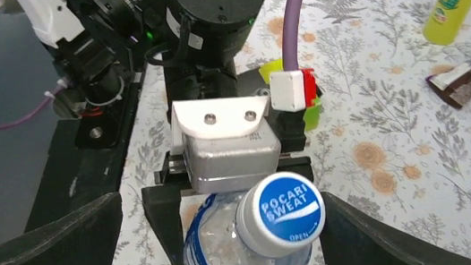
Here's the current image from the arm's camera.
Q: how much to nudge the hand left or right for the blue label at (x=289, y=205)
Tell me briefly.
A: 2.7 cm right, more or less.
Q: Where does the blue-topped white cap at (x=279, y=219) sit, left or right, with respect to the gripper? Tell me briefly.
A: Confirmed: right.
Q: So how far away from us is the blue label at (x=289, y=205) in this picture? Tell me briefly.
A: Somewhere near 13.0 cm.
